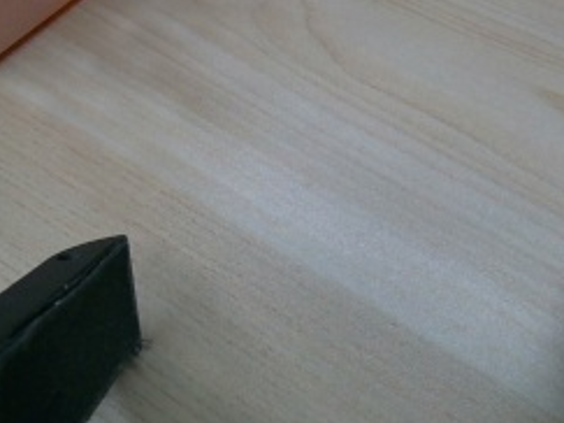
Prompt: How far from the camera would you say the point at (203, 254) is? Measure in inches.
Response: 4.2 in

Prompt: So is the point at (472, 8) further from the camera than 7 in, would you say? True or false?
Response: false

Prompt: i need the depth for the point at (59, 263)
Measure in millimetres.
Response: 75 mm

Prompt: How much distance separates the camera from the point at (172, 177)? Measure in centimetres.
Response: 11.7 cm

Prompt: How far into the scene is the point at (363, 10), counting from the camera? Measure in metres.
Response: 0.137 m

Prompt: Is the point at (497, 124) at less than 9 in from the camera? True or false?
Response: true

